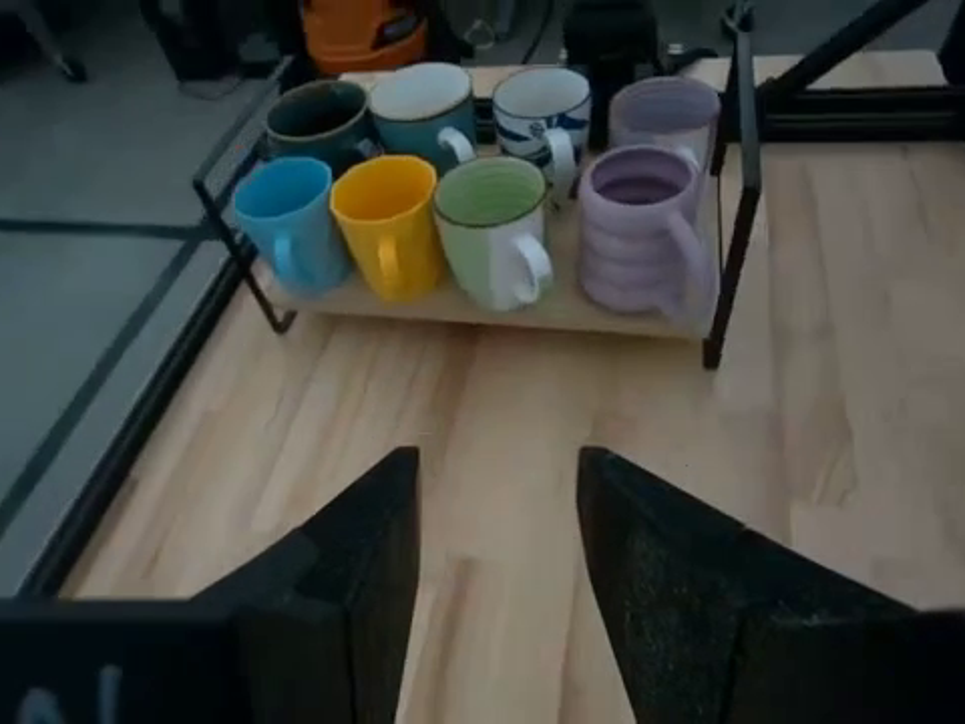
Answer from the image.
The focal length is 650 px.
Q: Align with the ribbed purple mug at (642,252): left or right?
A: right
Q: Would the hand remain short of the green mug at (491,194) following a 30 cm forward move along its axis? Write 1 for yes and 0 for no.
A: 1
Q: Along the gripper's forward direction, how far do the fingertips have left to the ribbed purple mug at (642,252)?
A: around 37.2 cm
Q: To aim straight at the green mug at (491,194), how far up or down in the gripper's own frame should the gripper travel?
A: 1.0 cm up
